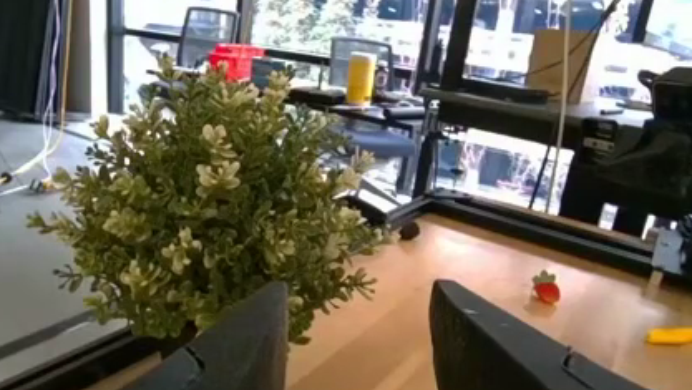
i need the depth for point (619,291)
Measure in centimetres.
61.2

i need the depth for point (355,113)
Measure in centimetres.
182.0

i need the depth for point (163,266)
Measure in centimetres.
25.1

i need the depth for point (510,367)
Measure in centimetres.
7.0

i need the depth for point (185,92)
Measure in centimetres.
28.9

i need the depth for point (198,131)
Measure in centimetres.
26.8

